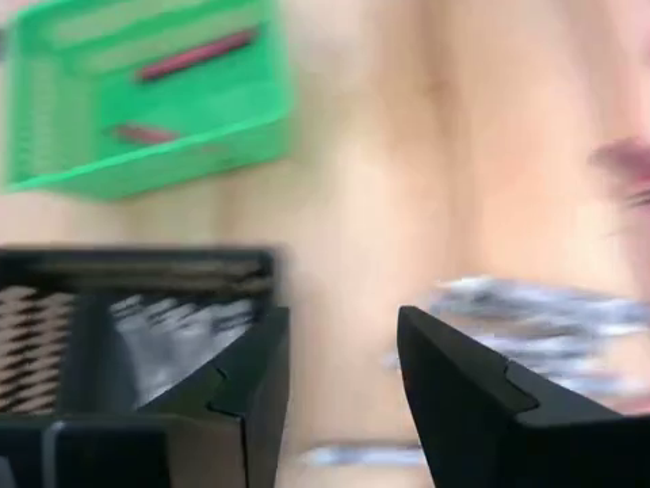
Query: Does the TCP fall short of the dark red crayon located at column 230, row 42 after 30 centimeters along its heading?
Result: No
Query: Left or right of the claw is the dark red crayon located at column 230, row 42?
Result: The answer is left.
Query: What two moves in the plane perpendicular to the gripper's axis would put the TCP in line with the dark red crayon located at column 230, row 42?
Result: Shift 6.0 centimeters left and 7.8 centimeters up.
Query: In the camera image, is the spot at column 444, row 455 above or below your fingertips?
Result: In the camera image, the spot at column 444, row 455 is below the fingertips.
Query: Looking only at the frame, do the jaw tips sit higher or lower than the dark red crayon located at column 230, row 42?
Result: In the frame, the jaw tips appear lower than the dark red crayon located at column 230, row 42.
